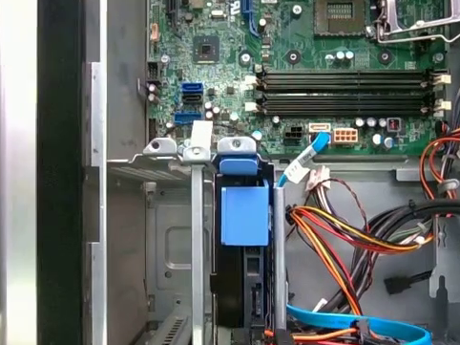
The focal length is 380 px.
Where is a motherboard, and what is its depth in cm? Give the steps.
Pixel: (267, 52)
Endpoints: (149, 60), (446, 60)
Size in pixels = 446 - 149 = 297 px
Real size: about 24.2 cm
Distance from the camera = focal length * real size / size in pixels = 380 * 24.2 / 297 = 31.0 cm
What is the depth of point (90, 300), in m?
0.157
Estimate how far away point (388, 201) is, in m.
0.317
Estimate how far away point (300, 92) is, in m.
0.304
